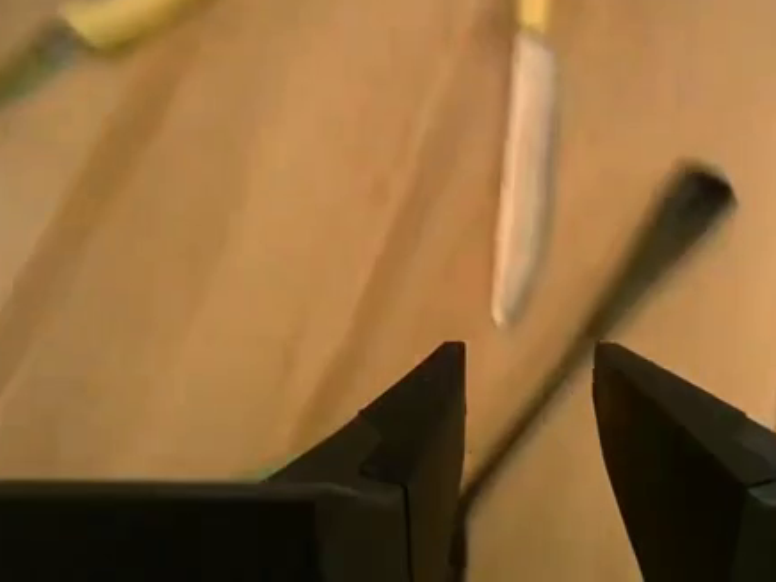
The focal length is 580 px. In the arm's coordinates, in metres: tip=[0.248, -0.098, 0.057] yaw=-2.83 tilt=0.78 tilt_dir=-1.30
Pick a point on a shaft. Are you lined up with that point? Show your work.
Shaft: at (490, 467)
Where the gripper would land, going straight down: (487, 430)
Gap right in the picture ≈ 0.001 m
Gap up in the picture ≈ -0.011 m
Picture right, in the arm's axes = (cos(yaw), sin(yaw)) = (cos(-2.83), sin(-2.83)) = (-0.952, -0.307)
Picture up, in the arm's axes = (-sin(yaw), cos(yaw)) = (0.307, -0.952)
Move = gap right · picture right + gap up · picture up = 0.001 · (-0.952, -0.307) + (-0.011) · (0.307, -0.952) = (-0.004, 0.010) m
New position = tip + move = (0.248, -0.098) + (-0.004, 0.010) = (0.244, -0.088) m
Length of the move = √((-0.004)² + 0.010²) = 0.011 m
Lined up (within 0.02 m)? 0.011 < 0.02, so yes
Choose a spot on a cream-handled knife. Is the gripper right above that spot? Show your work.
Cream-handled knife: at (520, 175)
Where the gripper would land, going straight down: (487, 430)
Gap right in the picture ≈ 0.013 m
Gap up in the picture ≈ 0.089 m
Picture right, in the arm's axes = (cos(yaw), sin(yaw)) = (cos(-2.83), sin(-2.83)) = (-0.952, -0.307)
Picture up, in the arm's axes = (-sin(yaw), cos(yaw)) = (0.307, -0.952)
Move = gap right · picture right + gap up · picture up = 0.013 · (-0.952, -0.307) + 0.089 · (0.307, -0.952) = (0.015, -0.089) m
New position = tip + move = (0.248, -0.098) + (0.015, -0.089) = (0.263, -0.187) m
Length of the move = √(0.015² + (-0.089)²) = 0.090 m
Lined up (within 0.02 m)? 0.090 ≥ 0.02, so no
